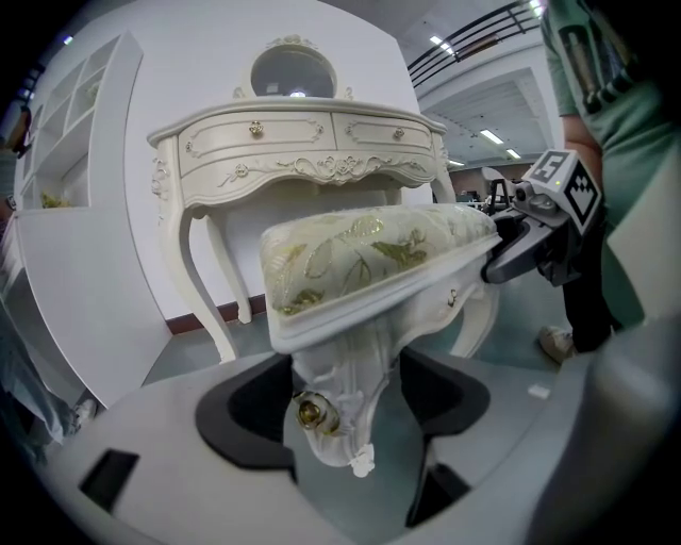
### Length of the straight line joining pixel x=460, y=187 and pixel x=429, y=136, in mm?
5059mm

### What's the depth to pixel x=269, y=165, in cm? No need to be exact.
32cm

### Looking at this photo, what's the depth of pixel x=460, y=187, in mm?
3842mm

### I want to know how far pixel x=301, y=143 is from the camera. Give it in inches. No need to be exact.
13in

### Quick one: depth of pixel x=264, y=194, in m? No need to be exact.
0.63m

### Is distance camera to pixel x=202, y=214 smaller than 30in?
yep

